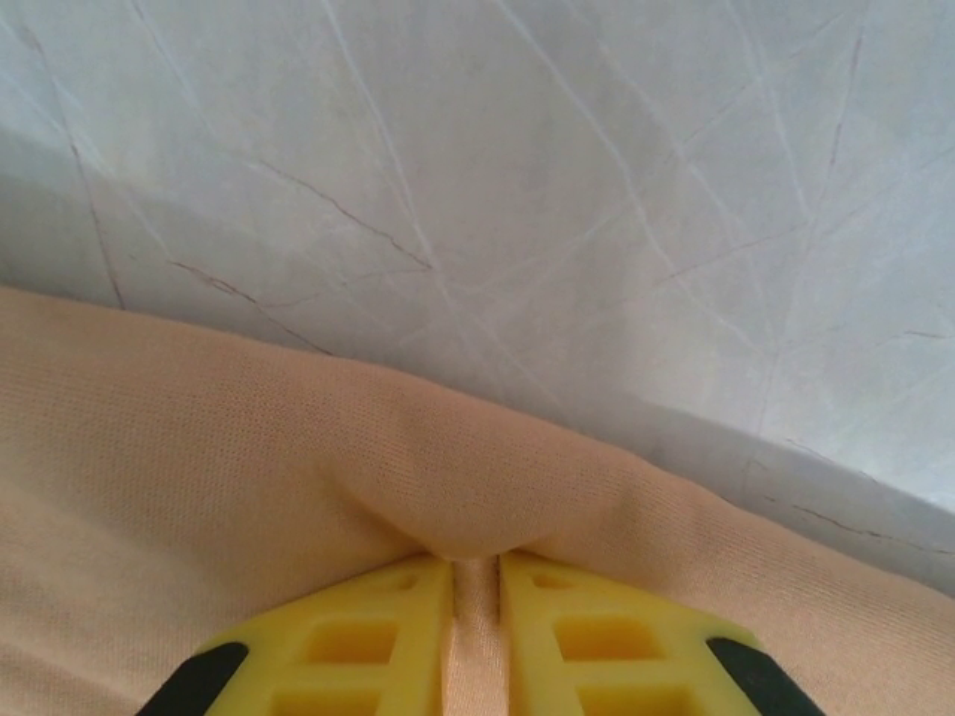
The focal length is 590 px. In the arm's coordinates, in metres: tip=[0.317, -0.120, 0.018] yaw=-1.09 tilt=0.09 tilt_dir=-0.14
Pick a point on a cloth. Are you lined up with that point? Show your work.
Cloth: pixel (197, 476)
Where the gripper would land: (473, 581)
Offset right in the picture ≈ -0.035 m
Offset up in the picture ≈ 0.027 m
Picture right, in the arm's axes = (cos(yaw), sin(yaw)) = (cos(-1.09), sin(-1.09)) = (0.462, -0.887)
Picture up, in the arm's axes = (-sin(yaw), cos(yaw)) = (0.887, 0.462)
Move = offset right · picture right + offset up · picture up = -0.035 · (0.462, -0.887) + 0.027 · (0.887, 0.462) = (0.008, 0.044) m
New position = tip + move = (0.317, -0.120) + (0.008, 0.044) = (0.325, -0.076) m
Length of the move = √(0.008² + 0.044²) = 0.045 m
Lined up (within 0.02 m)? 0.045 ≥ 0.02, so no
